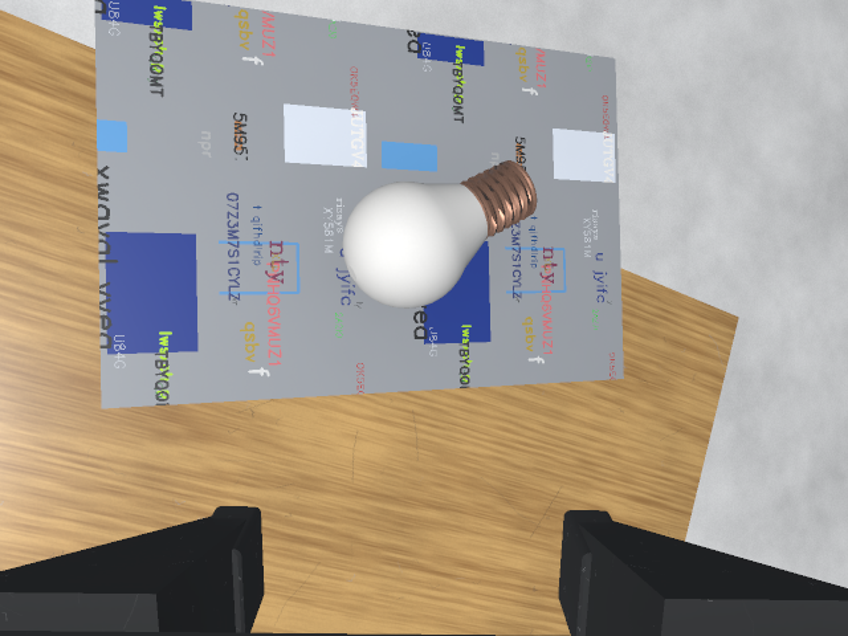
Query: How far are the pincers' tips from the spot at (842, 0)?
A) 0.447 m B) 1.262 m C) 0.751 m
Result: A) 0.447 m
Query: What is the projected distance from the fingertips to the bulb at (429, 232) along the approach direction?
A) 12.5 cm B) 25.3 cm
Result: A) 12.5 cm
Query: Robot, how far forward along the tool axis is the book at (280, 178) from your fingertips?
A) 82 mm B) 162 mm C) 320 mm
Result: B) 162 mm
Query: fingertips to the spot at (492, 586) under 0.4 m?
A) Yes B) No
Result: A) Yes
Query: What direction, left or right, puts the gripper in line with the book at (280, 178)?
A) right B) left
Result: B) left
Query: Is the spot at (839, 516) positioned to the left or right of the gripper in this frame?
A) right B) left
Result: A) right
